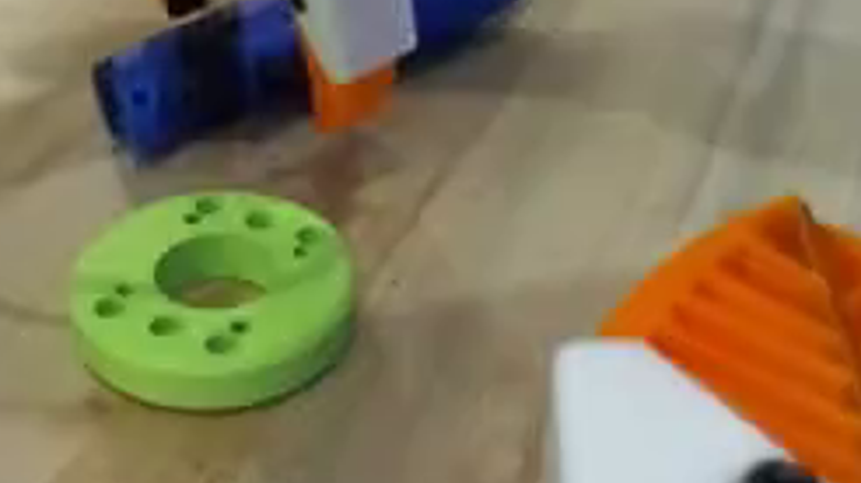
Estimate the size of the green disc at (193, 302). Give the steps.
Physical size ≈ 8.4 cm
Edge pixels: (71, 302), (351, 302)
Size in pixels = 351 - 71 = 280 px
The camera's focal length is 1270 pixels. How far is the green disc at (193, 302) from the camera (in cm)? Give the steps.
Depth = focal length · physical size / size in pixels = 1270 · 8.4 / 280 = 38.1 cm
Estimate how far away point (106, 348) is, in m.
0.373
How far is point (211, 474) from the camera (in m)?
0.362
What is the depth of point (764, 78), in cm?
56.3
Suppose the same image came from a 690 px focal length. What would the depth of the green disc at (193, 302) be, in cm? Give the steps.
Depth = focal length · physical size / size in pixels = 690 · 8.4 / 280 = 20.7 cm
